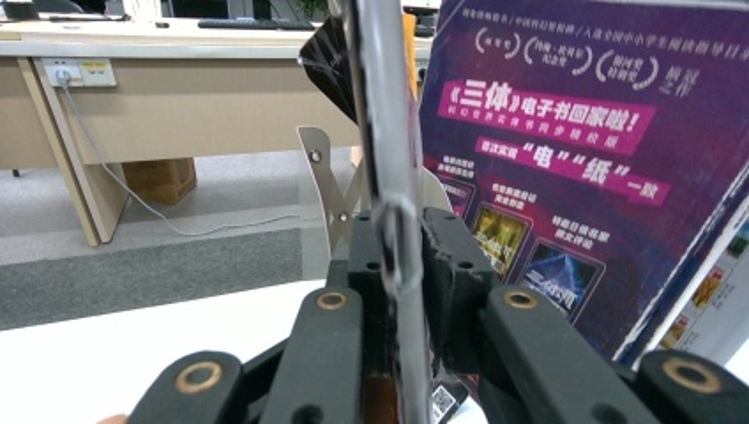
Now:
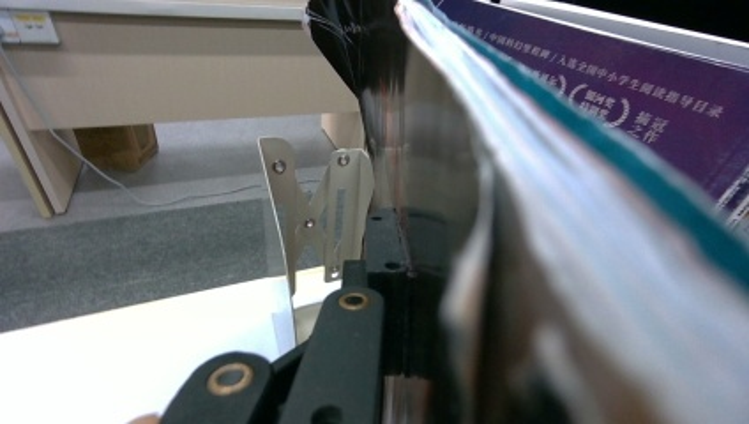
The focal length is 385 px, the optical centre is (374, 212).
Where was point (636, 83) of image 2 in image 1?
[664, 40]
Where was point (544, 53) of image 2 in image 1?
[570, 28]
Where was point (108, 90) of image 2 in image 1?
[155, 127]
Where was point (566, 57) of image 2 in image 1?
[591, 28]
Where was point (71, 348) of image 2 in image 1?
[116, 338]
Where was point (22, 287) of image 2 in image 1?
[67, 310]
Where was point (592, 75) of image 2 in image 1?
[619, 41]
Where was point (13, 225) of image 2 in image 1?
[63, 253]
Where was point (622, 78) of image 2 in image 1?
[650, 38]
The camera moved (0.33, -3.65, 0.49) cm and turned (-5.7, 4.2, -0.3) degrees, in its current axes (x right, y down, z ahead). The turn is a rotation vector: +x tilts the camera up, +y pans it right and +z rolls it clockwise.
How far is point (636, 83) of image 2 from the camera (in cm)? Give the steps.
In image 1: (664, 40)
Lens distortion: small
Corrected for the turn = (664, 40) rotated by (5.7, -4.2, 0.3) degrees = (636, 4)
Disparity in y = 4 - 83 = -79 px
Pixels from centre = 4 - 212 = -208 px
Depth = (focal length * move down - pixels from centre * move ahead) / disparity = (385 * (-3.65) - (-208) * 0.49) / (-79) = (-1405.25 - (-101.92)) / (-79) = -1303.33 / (-79) = 16.5 cm
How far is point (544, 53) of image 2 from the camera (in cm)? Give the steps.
In image 1: (570, 28)
Lens distortion: small
Corrected for the turn = (570, 28) rotated by (5.7, -4.2, 0.3) degrees = (546, -13)
Disparity in y = -13 - 53 = -66 px
Pixels from centre = -13 - 212 = -225 px
Depth = (focal length * move down - pixels from centre * move ahead) / disparity = (385 * (-3.65) - (-225) * 0.49) / (-66) = (-1405.25 - (-110.25)) / (-66) = -1295 / (-66) = 19.6 cm
